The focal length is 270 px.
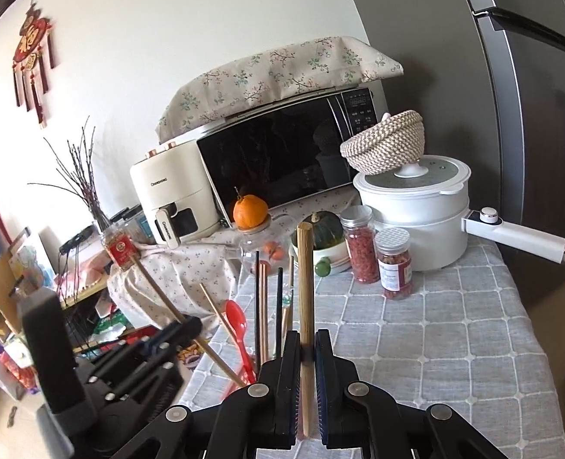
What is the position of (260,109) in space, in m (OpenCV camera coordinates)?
(-0.057, -0.287, 0.591)

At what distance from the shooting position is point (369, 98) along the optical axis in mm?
585

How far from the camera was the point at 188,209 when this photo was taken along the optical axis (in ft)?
2.390

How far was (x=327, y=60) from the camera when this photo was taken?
1.735ft

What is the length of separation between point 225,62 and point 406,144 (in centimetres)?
71.6

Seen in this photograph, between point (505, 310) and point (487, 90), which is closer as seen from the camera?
point (505, 310)

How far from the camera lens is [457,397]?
23.1 centimetres

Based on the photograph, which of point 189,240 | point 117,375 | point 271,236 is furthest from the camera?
point 189,240

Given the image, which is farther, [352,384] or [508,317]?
[508,317]

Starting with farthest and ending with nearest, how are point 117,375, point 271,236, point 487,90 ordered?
point 271,236
point 487,90
point 117,375

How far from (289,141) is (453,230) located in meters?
0.418

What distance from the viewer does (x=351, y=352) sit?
1.207 ft

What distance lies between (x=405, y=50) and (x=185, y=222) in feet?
2.650

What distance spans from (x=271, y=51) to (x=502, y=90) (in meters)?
0.495

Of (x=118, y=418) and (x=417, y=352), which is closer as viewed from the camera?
(x=118, y=418)

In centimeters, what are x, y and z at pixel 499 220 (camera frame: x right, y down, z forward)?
(36.8, -3.2, 34.8)

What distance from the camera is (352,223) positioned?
447 millimetres

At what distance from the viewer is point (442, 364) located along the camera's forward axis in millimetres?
285

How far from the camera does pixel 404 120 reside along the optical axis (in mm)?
400

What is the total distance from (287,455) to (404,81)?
92.7cm

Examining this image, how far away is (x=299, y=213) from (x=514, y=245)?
0.523 meters

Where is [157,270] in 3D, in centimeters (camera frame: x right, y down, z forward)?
(-38.0, 11.0, 74.0)

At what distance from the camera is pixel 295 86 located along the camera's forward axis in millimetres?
555
